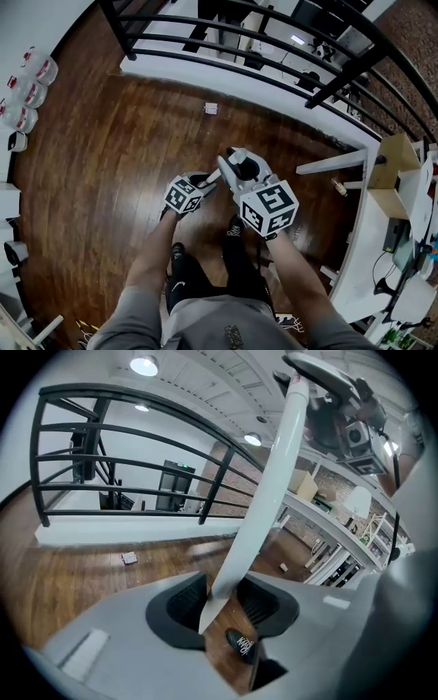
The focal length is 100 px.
Judging by eye, the spot at (169, 476) is 5.5 m from the camera.
Between the spot at (139, 476) and the trash at (129, 558), the one that comes first in depth is the trash at (129, 558).
Between the spot at (201, 441) and the spot at (135, 544), the one lying at greater depth is the spot at (201, 441).
The spot at (157, 480) lies at roughly 5.1 m from the camera.
